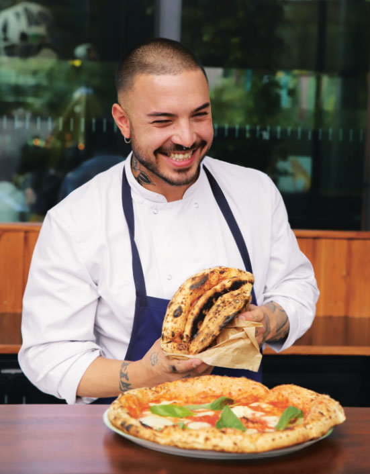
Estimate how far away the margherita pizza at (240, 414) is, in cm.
136.7
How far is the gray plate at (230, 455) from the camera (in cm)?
130.6
